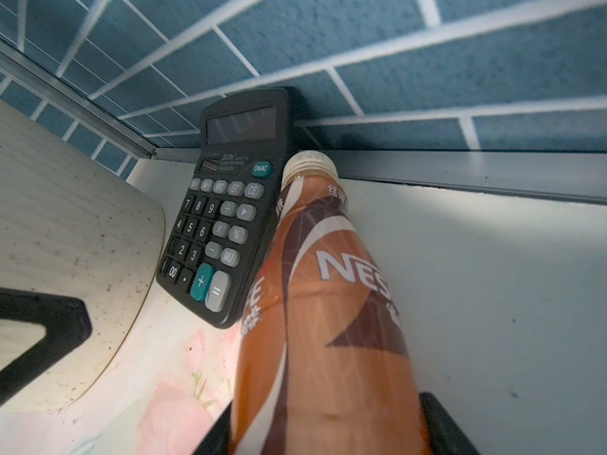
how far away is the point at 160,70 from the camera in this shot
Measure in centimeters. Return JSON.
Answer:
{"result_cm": 27.8}
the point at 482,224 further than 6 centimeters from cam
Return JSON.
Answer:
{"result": true}
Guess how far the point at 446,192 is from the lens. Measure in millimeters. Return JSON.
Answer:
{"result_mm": 136}
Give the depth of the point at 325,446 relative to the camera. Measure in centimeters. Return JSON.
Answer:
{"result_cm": 5.9}
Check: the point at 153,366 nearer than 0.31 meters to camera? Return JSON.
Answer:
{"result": true}
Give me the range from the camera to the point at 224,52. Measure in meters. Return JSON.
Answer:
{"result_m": 0.203}
